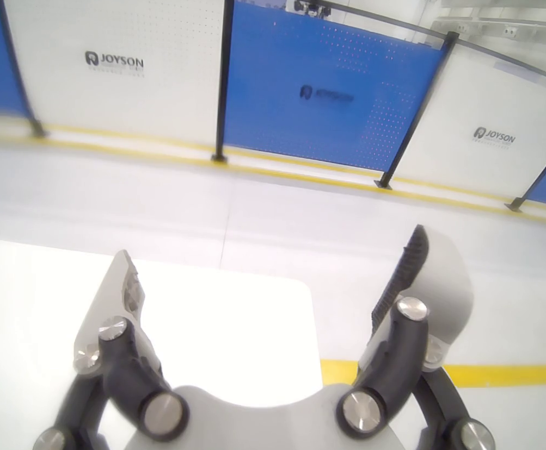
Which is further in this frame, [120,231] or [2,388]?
[120,231]

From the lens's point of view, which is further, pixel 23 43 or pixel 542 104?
pixel 542 104

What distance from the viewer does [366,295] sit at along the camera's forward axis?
1303mm

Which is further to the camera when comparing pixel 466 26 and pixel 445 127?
pixel 445 127

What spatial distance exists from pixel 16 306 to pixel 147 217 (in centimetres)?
117.9

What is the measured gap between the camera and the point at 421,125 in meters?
2.064

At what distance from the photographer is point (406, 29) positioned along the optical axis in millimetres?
1715

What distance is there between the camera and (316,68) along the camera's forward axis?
1.807m

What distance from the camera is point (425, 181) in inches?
93.60

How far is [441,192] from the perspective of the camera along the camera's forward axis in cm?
237.6

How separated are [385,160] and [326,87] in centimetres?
79.4

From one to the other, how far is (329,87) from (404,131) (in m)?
0.713

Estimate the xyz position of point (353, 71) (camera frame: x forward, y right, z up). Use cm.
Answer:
(182.2, 54.9, 105.6)

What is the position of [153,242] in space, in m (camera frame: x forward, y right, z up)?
(1.342, -0.624, -0.091)

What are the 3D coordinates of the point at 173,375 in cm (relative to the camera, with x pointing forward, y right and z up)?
(32.7, -13.0, -19.7)

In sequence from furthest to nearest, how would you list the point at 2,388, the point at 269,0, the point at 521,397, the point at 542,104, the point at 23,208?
1. the point at 542,104
2. the point at 269,0
3. the point at 23,208
4. the point at 521,397
5. the point at 2,388

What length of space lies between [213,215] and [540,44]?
101.78 inches

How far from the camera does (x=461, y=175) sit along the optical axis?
7.674 feet

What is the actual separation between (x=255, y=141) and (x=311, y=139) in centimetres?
44.0

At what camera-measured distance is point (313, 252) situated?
147.4cm

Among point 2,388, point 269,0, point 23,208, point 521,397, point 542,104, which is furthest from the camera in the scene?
point 542,104

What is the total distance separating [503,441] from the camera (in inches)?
34.60

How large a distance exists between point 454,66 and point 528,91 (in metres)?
0.689
